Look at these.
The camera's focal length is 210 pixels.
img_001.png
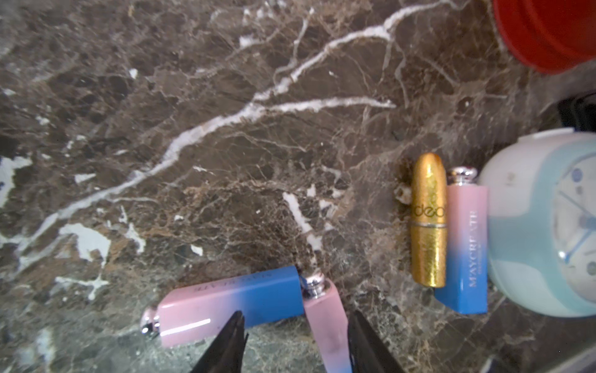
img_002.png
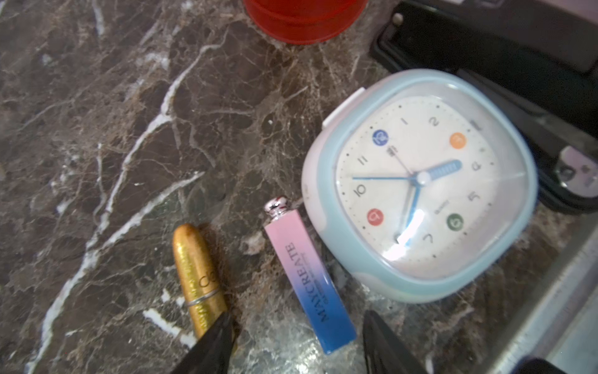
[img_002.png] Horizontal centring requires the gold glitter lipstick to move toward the right.
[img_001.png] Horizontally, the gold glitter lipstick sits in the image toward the right.
